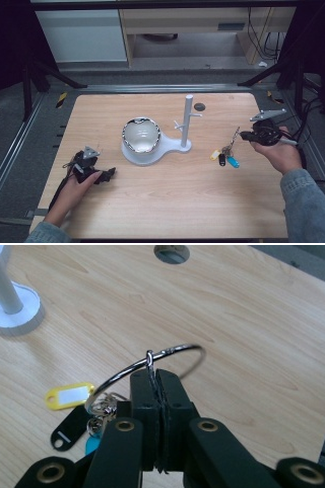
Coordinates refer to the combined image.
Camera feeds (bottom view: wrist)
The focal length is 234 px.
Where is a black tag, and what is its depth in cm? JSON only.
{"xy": [70, 430], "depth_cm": 20.8}
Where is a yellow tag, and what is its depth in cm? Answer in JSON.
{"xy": [67, 395], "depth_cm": 22.2}
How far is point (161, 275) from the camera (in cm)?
29.8
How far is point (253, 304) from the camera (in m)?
0.29
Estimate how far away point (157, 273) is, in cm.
29.8
